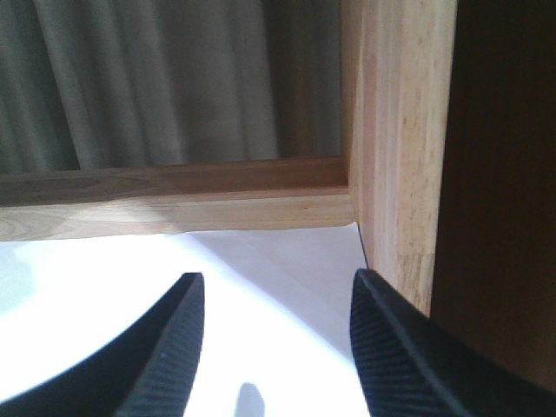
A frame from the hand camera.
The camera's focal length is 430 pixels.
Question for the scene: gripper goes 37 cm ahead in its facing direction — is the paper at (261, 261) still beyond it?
Nope
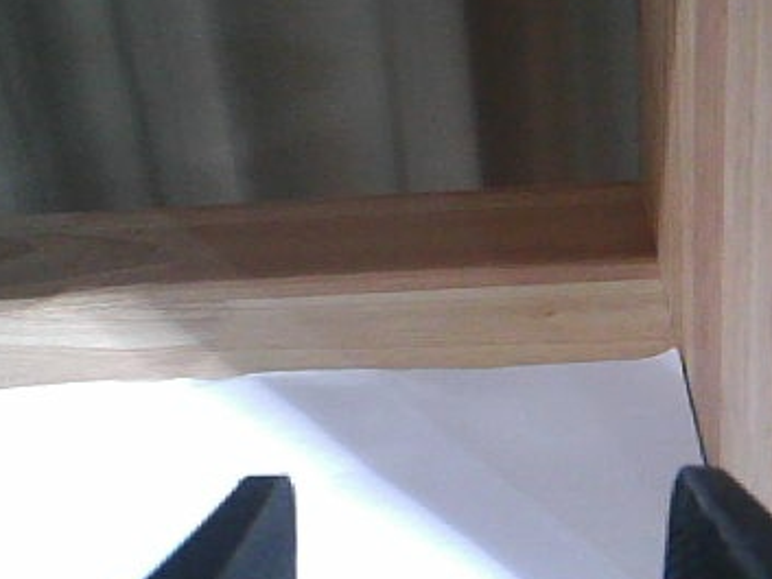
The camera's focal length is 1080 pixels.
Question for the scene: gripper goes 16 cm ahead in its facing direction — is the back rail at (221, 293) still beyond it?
Yep
